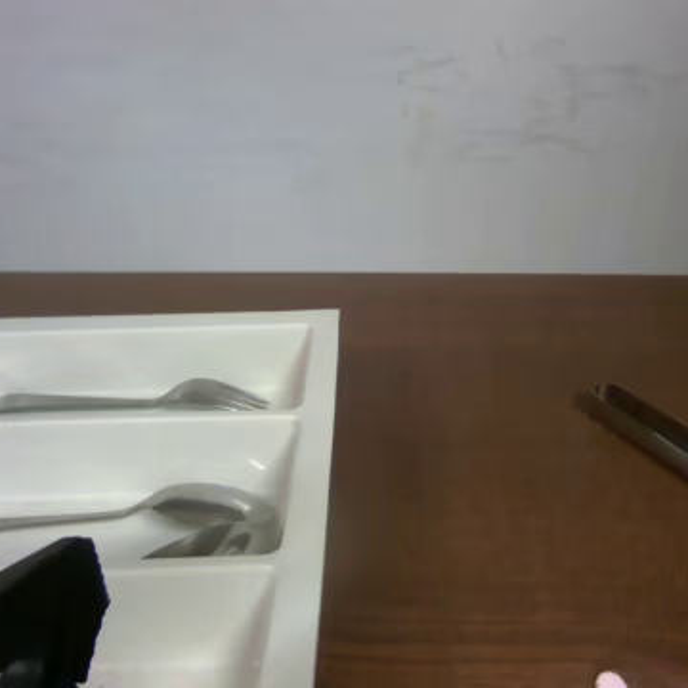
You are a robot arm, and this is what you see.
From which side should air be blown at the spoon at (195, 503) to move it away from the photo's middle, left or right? right
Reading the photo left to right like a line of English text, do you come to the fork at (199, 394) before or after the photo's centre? before
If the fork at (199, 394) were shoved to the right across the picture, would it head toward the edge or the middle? the middle
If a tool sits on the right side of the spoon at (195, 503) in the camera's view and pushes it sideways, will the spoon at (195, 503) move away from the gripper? yes
